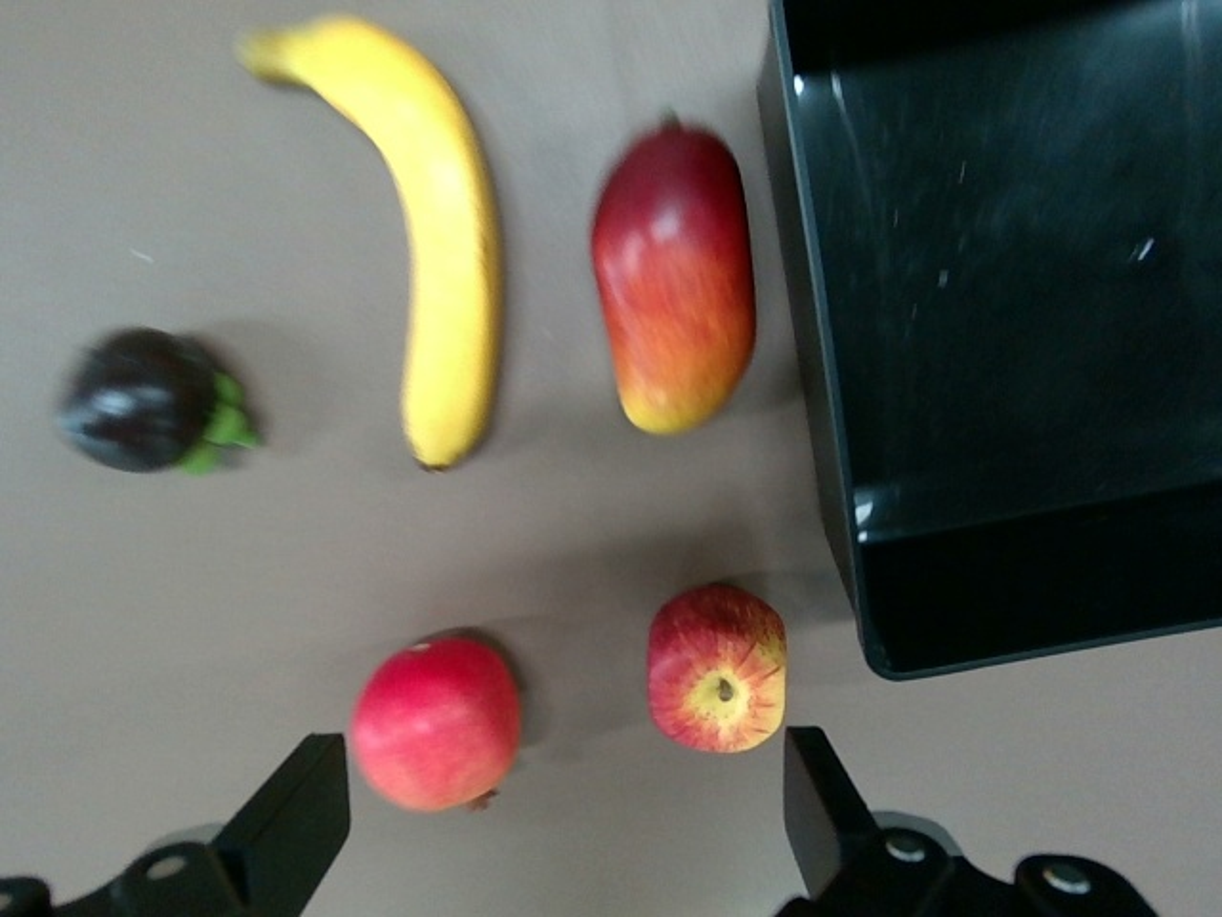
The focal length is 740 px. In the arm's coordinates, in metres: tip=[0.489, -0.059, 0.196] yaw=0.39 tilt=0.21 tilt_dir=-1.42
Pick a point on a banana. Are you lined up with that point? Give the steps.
Banana: at (363, 67)
Going straight down, the gripper lands at: (615, 476)
Error right in the image ≈ -0.093 m
Error up in the image ≈ 0.173 m
Image right, in the arm's axes = (cos(yaw), sin(yaw)) = (cos(0.39), sin(0.39)) = (0.925, 0.380)
Image up, in the arm's axes = (-sin(yaw), cos(yaw)) = (-0.380, 0.925)
Move = error right × image right + error up × image up = -0.093 × (0.925, 0.380) + 0.173 × (-0.380, 0.925) = (-0.152, 0.125) m
Target = tip + move = (0.489, -0.059) + (-0.152, 0.125) = (0.337, 0.066) m
Length of the move = √((-0.152)² + 0.125²) = 0.197 m
Lined up (within 0.02 m)? 0.197 ≥ 0.02, so no
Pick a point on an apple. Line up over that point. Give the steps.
Apple: at (715, 639)
Going straight down, the gripper lands at: (615, 476)
Error right in the image ≈ 0.044 m
Error up in the image ≈ -0.055 m
Image right, in the arm's axes = (cos(yaw), sin(yaw)) = (cos(0.39), sin(0.39)) = (0.925, 0.380)
Image up, in the arm's axes = (-sin(yaw), cos(yaw)) = (-0.380, 0.925)
Move = error right × image right + error up × image up = 0.044 × (0.925, 0.380) + (-0.055) × (-0.380, 0.925) = (0.062, -0.034) m
Target = tip + move = (0.489, -0.059) + (0.062, -0.034) = (0.551, -0.093) m
Length of the move = √(0.062² + (-0.034)²) = 0.071 m
Lined up before the move (within 0.02 m)? 0.071 ≥ 0.02, so no
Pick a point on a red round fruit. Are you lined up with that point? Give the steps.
Red round fruit: at (440, 707)
Going straight down, the gripper lands at: (615, 476)
Error right in the image ≈ -0.077 m
Error up in the image ≈ -0.090 m
Image right, in the arm's axes = (cos(yaw), sin(yaw)) = (cos(0.39), sin(0.39)) = (0.925, 0.380)
Image up, in the arm's axes = (-sin(yaw), cos(yaw)) = (-0.380, 0.925)
Move = error right × image right + error up × image up = -0.077 × (0.925, 0.380) + (-0.090) × (-0.380, 0.925) = (-0.037, -0.113) m
Target = tip + move = (0.489, -0.059) + (-0.037, -0.113) = (0.452, -0.172) m
Length of the move = √((-0.037)² + (-0.113)²) = 0.119 m
Lined up (within 0.02 m)? 0.119 ≥ 0.02, so no
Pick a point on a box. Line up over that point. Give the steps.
Box: at (999, 176)
Going straight down, the gripper lands at: (615, 476)
Error right in the image ≈ 0.165 m
Error up in the image ≈ 0.131 m
Image right, in the arm's axes = (cos(yaw), sin(yaw)) = (cos(0.39), sin(0.39)) = (0.925, 0.380)
Image up, in the arm's axes = (-sin(yaw), cos(yaw)) = (-0.380, 0.925)
Move = error right × image right + error up × image up = 0.165 × (0.925, 0.380) + 0.131 × (-0.380, 0.925) = (0.103, 0.184) m
Target = tip + move = (0.489, -0.059) + (0.103, 0.184) = (0.592, 0.125) m
Length of the move = √(0.103² + 0.184²) = 0.211 m
Lined up before the move (within 0.02 m)? 0.211 ≥ 0.02, so no
